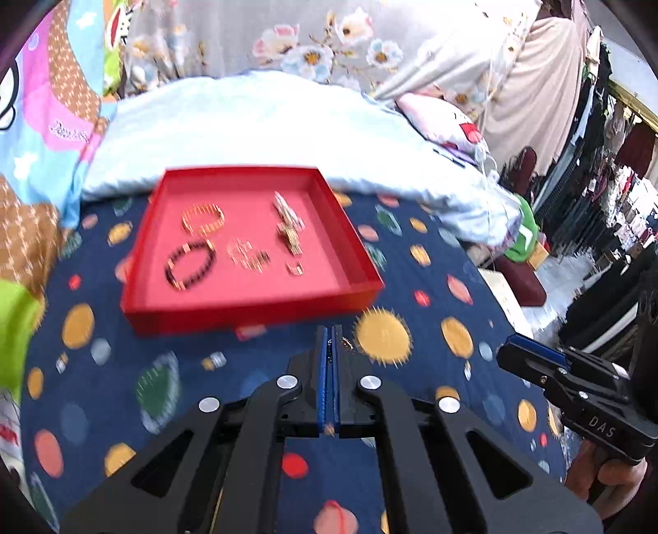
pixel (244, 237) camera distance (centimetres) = 30.8
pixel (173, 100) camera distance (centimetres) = 55.1
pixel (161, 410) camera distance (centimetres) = 15.1
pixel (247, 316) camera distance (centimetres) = 20.8
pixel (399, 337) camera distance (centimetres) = 26.5
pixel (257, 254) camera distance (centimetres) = 29.5
